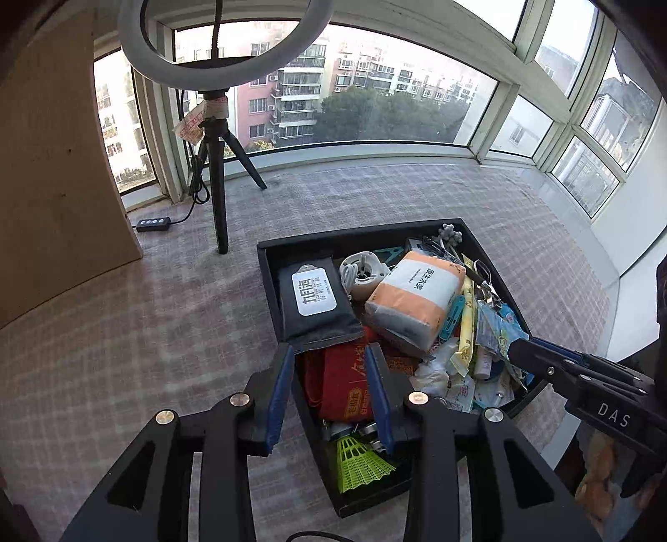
Of the black wipes pack at pixel (315, 304) and the red pouch at pixel (346, 384), the lower depth value goes to the red pouch.
From the lens, the black tripod at pixel (217, 167) is about 28.3 cm away.
The camera sees the green shuttlecock at pixel (359, 459) at a depth of 19.7 cm.
Between the orange tissue pack at pixel (417, 300) and the black tray at pixel (267, 267), the one more in the foreground is the orange tissue pack.
From the image, the width of the black wipes pack at pixel (315, 304) is estimated at 7.0 cm.
